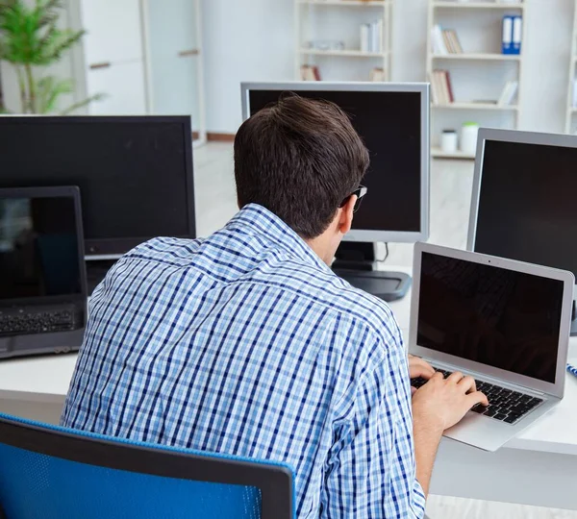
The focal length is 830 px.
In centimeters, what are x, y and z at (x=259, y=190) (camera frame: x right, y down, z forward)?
(-4, -10, 116)

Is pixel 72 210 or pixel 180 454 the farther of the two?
pixel 72 210

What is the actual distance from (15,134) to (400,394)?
1.38m

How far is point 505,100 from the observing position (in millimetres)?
6887

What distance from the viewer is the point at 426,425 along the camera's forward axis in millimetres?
1312

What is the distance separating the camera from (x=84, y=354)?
112 centimetres

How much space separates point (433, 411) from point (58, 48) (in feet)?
15.8

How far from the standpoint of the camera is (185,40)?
7.53 metres

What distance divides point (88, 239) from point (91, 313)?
1.02m

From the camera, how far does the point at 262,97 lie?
212cm

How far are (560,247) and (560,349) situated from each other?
0.37 metres

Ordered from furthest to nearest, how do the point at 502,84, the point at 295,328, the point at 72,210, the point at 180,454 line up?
1. the point at 502,84
2. the point at 72,210
3. the point at 295,328
4. the point at 180,454

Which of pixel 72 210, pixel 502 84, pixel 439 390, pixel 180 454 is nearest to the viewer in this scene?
pixel 180 454

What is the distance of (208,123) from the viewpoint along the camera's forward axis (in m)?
8.00

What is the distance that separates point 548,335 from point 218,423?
78cm

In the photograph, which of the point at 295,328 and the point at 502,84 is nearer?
the point at 295,328

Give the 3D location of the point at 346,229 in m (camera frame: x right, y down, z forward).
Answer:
(0.09, -0.05, 1.24)

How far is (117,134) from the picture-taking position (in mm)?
2076

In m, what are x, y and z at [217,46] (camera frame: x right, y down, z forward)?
(-0.66, -1.98, 7.74)

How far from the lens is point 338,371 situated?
0.97 metres

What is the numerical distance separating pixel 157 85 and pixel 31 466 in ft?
22.3

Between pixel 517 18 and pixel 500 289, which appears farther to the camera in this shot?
pixel 517 18

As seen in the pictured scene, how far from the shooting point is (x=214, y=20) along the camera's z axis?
302 inches
